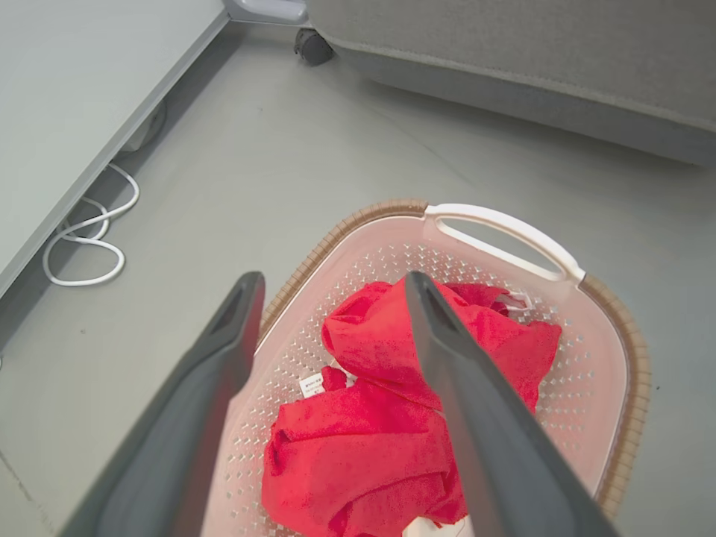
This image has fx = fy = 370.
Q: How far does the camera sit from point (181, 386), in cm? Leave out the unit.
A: 7
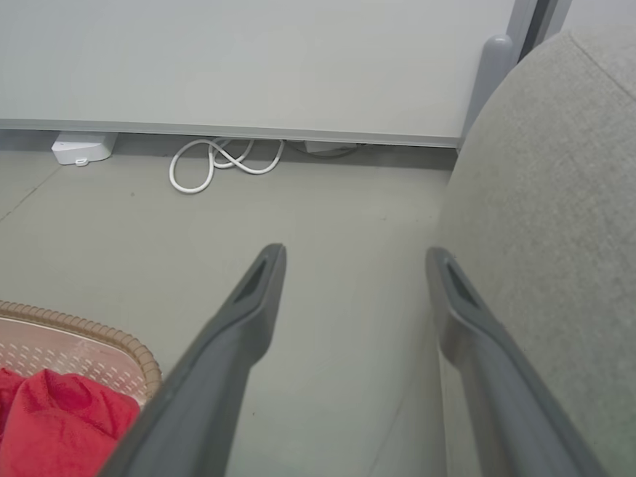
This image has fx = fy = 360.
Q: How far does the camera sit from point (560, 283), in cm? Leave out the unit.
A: 13
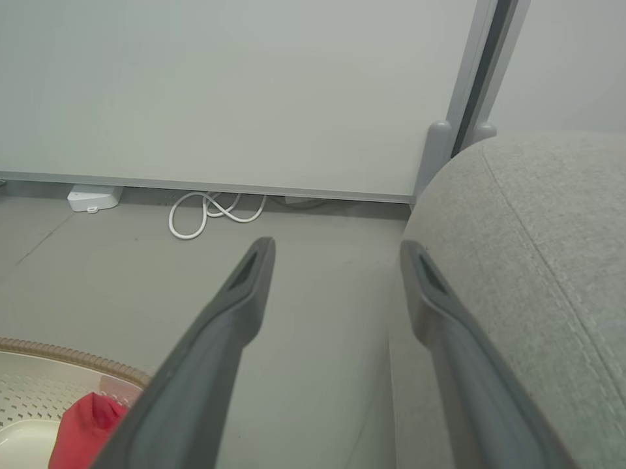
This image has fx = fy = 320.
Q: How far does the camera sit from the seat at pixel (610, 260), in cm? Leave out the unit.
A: 13
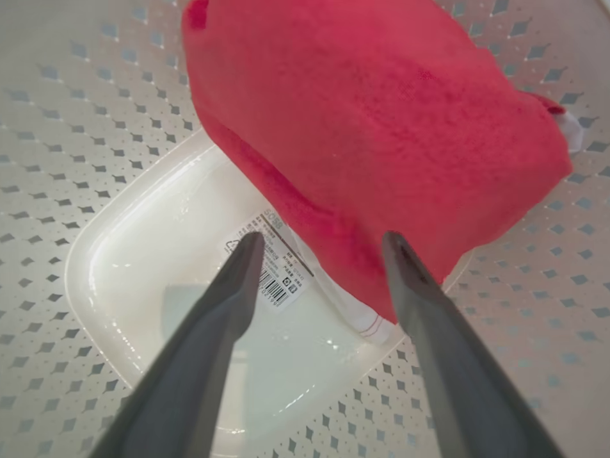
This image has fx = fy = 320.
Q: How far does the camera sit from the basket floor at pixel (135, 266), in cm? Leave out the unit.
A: 22
